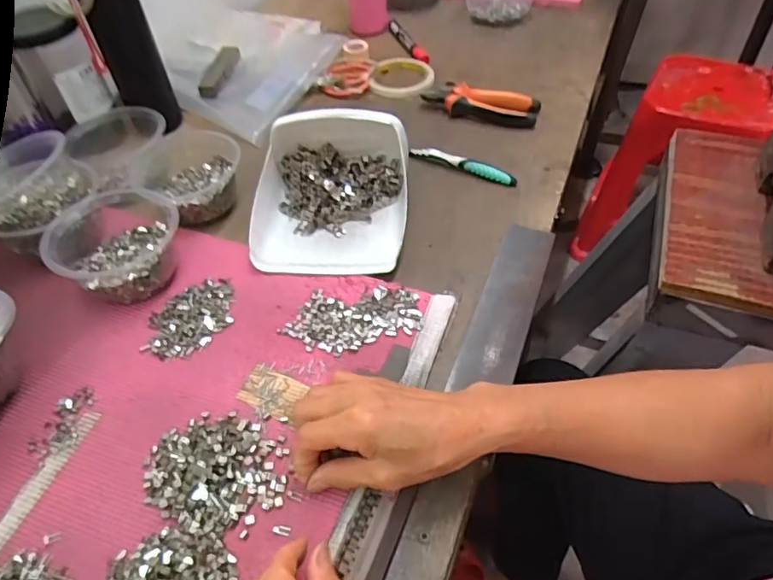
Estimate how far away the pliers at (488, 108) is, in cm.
69.0
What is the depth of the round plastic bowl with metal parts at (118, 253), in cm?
50.4
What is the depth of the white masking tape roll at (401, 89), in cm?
76.7
